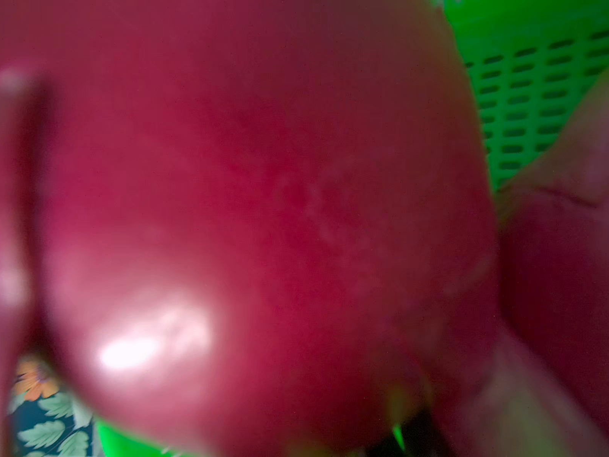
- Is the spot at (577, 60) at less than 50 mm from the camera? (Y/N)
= N
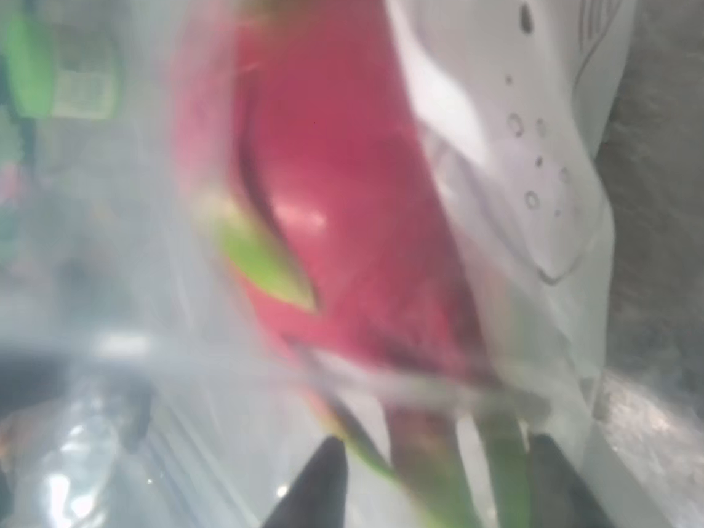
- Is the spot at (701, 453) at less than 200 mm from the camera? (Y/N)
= Y
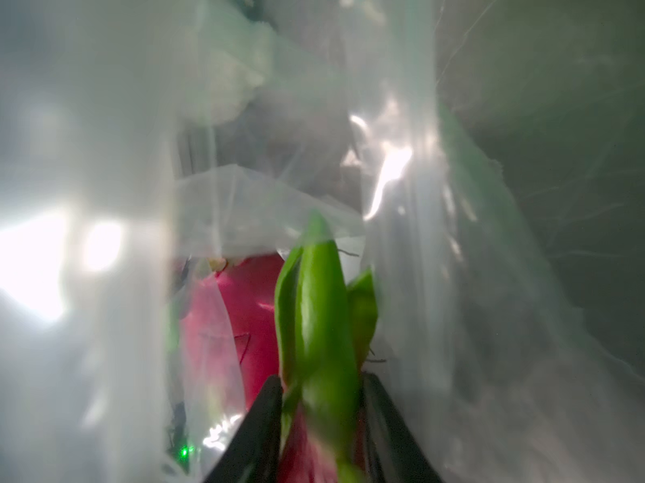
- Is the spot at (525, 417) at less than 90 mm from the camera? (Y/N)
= N
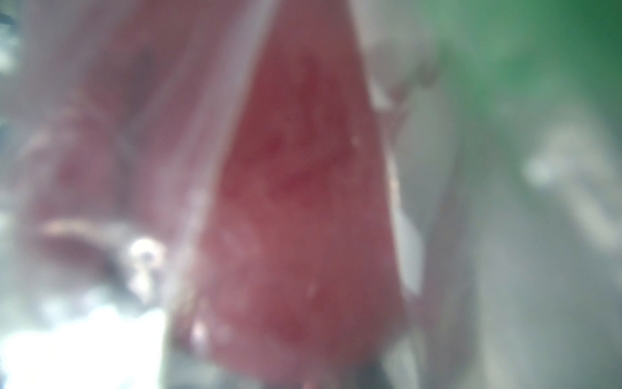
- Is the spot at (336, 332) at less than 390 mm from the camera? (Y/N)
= Y
